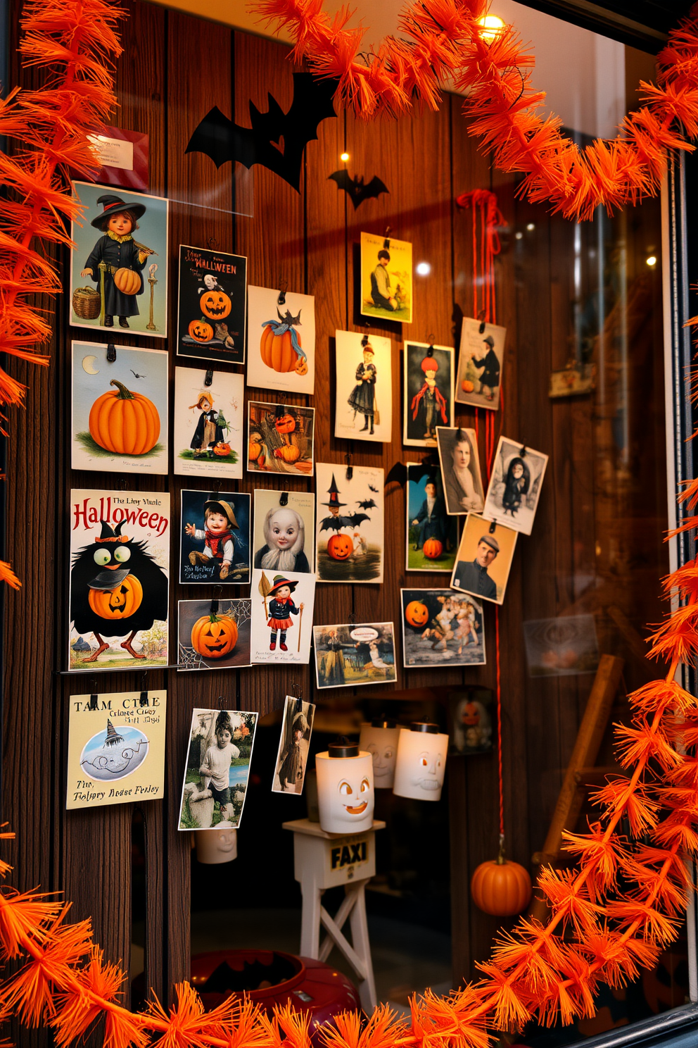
Based on the photo, the length of the vintage halloween postcard @ column 118, row 579 is estimated at 18 cm.
To fit around the white ceramic lantern @ column 345, row 788, the fingers should spread 6 cm.
Edge to edge, the postcard with boy in hat @ column 119, row 262 spans 10 cm.
The true width of the vintage halloween postcard @ column 118, row 579 is 10 cm.
A grasp on the postcard with orange pumpkin @ column 119, row 409 requires a jaw opening of about 10 cm.
Measured along its longest side, the larger of the black paper bat cutout @ column 269, row 130 and the postcard with boy in hat @ column 119, row 262 is the black paper bat cutout.
The longest visible dimension of the white ceramic lantern @ column 345, row 788 is 11 cm.
